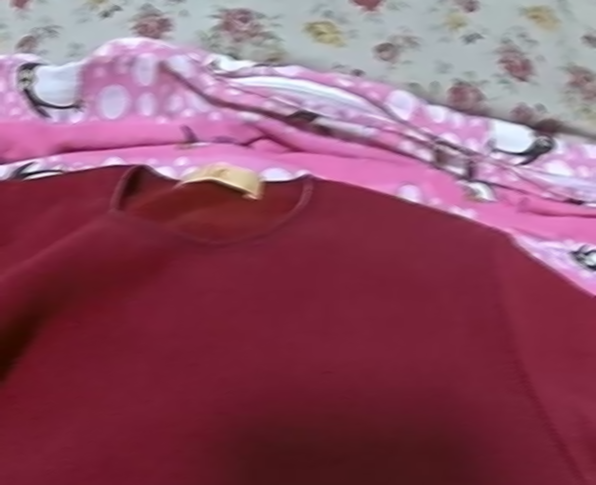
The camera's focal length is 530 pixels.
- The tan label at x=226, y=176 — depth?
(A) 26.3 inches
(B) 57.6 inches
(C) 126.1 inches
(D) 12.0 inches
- D
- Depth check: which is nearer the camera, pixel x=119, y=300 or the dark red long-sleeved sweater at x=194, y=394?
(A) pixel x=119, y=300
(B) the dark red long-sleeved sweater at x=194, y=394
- B
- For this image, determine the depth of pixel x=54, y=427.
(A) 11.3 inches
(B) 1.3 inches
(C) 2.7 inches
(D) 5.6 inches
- D
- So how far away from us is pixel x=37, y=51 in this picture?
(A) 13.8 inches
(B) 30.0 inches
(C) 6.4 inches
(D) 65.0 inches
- A
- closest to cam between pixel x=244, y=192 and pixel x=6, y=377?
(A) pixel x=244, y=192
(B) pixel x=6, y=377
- B
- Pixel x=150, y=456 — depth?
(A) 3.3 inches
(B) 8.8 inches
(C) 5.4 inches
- C
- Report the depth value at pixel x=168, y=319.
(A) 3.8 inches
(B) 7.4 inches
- B
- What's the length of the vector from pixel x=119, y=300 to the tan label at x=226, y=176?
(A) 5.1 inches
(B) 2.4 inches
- A
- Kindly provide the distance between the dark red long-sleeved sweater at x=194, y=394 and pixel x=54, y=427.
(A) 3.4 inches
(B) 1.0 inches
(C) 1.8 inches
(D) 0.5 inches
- C
